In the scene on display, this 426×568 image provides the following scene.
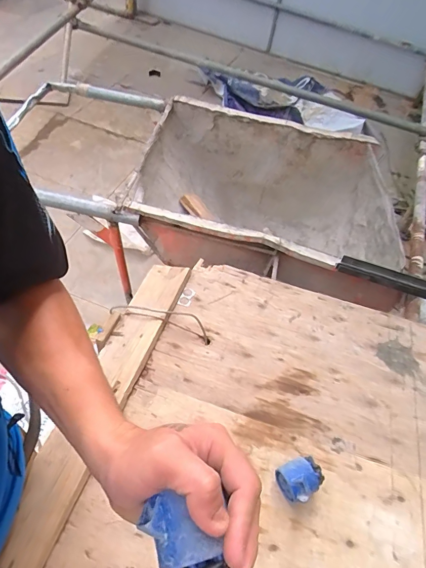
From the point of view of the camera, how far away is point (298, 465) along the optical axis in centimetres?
52.1

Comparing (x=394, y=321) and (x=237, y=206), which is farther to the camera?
(x=237, y=206)

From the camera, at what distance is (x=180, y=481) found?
0.713 feet

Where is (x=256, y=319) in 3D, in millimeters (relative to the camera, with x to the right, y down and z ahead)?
(86, 70, 730)

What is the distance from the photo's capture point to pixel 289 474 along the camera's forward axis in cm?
51.4

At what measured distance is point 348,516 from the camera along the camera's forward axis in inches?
20.91

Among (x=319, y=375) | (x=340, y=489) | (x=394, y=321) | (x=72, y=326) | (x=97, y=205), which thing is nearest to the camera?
(x=72, y=326)

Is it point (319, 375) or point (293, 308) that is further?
point (293, 308)

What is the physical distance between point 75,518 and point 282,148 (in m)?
1.202

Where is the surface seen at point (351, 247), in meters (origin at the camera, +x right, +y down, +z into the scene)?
(0.472, -0.125, 1.259)

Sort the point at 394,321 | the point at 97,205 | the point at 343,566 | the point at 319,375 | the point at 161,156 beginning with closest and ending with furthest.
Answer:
the point at 343,566
the point at 319,375
the point at 394,321
the point at 97,205
the point at 161,156

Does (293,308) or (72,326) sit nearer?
(72,326)

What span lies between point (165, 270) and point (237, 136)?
0.729 metres

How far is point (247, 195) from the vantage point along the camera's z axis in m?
1.460

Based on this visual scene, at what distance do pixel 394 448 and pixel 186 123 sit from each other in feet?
3.764

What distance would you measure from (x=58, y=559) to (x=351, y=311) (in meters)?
0.626

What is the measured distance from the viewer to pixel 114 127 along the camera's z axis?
2.307 m

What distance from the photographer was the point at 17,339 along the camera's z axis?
0.321 m

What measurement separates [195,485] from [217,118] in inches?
48.62

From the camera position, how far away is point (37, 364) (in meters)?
0.308

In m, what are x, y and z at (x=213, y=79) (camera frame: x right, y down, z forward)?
(0.005, -1.418, 2.568)

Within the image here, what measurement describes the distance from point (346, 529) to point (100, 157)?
2.064 metres

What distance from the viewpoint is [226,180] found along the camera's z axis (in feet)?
4.703
